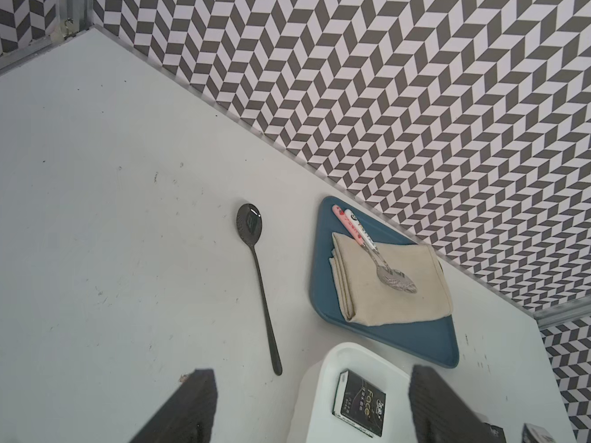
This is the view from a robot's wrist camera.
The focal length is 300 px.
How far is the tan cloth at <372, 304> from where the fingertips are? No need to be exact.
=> roughly 41 cm
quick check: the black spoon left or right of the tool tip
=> left
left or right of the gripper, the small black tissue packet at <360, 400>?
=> right
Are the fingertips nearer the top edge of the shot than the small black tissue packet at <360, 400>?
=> yes
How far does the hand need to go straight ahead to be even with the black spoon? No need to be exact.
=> roughly 31 cm
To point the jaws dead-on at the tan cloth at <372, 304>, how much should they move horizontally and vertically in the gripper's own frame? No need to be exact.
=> right by 12 cm, then down by 26 cm
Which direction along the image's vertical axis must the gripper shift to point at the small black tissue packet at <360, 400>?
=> down
